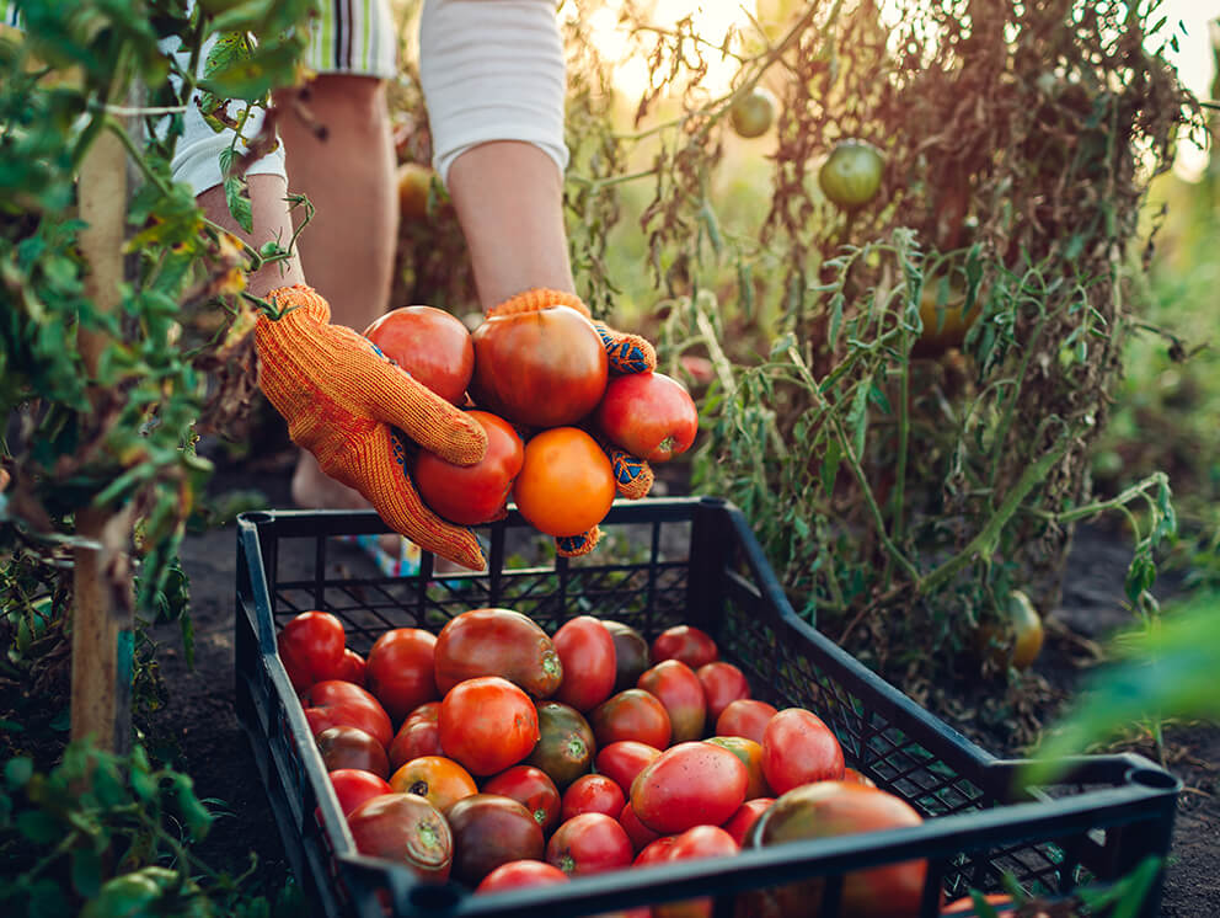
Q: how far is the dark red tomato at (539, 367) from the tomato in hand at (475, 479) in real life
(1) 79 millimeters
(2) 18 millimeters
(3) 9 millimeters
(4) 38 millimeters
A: 1
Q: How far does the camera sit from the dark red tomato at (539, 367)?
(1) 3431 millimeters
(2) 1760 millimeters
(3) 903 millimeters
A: 3
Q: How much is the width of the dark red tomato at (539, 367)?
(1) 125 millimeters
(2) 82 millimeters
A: 2
